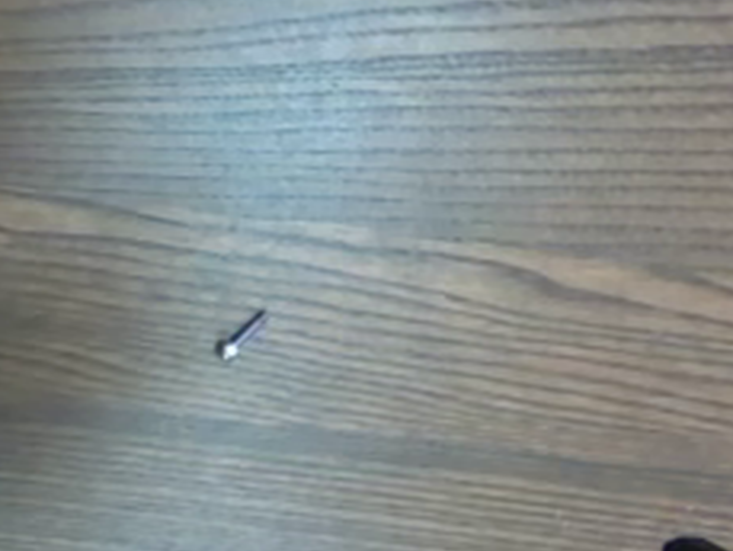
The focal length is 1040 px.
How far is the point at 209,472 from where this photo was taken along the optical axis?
0.374m

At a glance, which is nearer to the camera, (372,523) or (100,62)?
(100,62)

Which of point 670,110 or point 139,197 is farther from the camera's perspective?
point 670,110

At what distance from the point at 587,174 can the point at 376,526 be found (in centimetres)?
14.8

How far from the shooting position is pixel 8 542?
1.175 feet

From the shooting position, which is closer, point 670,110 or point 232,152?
point 232,152

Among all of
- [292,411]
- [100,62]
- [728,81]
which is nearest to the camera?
[100,62]

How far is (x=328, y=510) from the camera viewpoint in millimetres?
387

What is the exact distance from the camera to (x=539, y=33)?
0.386 meters

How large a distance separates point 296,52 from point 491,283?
0.356 feet

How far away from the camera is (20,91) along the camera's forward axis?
341mm

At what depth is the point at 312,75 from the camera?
0.367 metres

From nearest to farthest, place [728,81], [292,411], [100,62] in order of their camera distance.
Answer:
1. [100,62]
2. [292,411]
3. [728,81]

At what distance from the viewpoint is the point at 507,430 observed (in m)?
0.400

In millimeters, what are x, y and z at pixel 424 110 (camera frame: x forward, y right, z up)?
(379, 19, 59)

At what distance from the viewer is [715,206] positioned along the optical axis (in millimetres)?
411

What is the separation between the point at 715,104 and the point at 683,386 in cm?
10.3

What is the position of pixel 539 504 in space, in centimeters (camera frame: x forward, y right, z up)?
(40.7, 6.0, -8.3)

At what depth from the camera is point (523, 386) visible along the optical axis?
15.75 inches

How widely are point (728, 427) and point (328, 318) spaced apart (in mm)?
156

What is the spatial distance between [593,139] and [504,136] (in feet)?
0.108

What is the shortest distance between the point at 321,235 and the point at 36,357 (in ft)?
0.359

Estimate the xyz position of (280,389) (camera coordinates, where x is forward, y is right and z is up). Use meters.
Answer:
(0.377, -0.032, -0.040)
